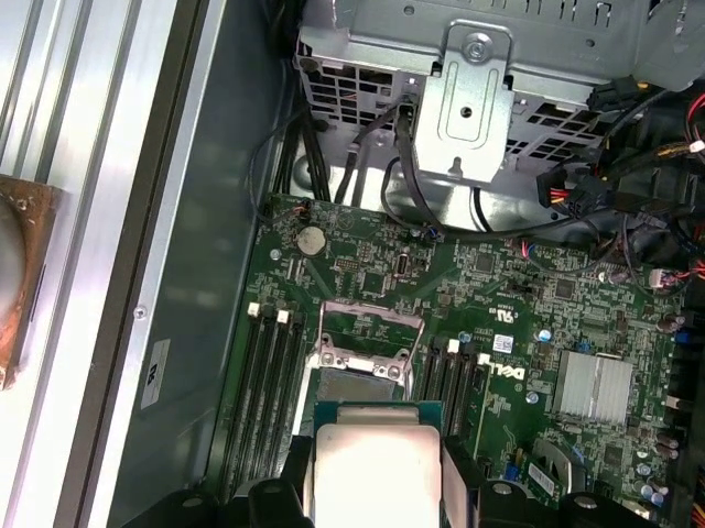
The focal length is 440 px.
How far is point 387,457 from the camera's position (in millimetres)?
146

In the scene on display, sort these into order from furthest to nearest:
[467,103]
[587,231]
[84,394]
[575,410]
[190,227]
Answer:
[587,231] → [575,410] → [467,103] → [190,227] → [84,394]

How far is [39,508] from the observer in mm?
318

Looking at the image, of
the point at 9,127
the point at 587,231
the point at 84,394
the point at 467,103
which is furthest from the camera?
the point at 9,127

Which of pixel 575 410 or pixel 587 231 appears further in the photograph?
pixel 587 231

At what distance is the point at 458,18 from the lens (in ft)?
0.770

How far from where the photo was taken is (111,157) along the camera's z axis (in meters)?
0.340

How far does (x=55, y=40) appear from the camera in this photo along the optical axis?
34.9 centimetres

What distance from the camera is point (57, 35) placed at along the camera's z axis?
0.349 meters

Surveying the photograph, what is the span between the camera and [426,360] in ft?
0.977

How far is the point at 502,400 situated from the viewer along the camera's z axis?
0.983 feet

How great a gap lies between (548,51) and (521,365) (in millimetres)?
198

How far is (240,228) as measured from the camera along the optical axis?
27.9cm

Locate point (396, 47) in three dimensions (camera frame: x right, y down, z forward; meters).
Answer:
(0.024, -0.121, 0.236)

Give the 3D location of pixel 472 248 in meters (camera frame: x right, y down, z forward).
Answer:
(0.084, -0.015, 0.309)

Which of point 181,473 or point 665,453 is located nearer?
point 181,473

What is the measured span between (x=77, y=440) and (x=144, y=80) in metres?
0.292

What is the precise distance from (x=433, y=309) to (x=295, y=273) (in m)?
0.100

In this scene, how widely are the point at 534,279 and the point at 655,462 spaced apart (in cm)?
14.8

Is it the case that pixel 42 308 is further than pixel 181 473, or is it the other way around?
pixel 42 308

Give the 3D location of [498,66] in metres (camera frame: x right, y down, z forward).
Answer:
(0.078, -0.109, 0.233)

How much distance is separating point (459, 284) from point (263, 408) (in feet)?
0.529

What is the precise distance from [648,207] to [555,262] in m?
0.074
